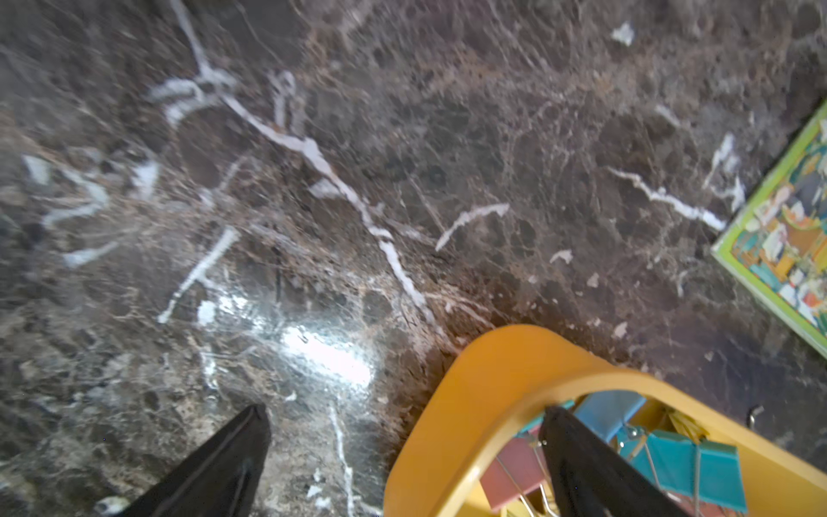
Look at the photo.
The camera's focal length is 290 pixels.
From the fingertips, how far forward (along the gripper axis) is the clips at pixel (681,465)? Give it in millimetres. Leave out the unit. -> 26
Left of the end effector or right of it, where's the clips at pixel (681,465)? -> right
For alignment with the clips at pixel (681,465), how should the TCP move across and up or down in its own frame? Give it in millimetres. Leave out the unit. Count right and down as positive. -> 145, 70
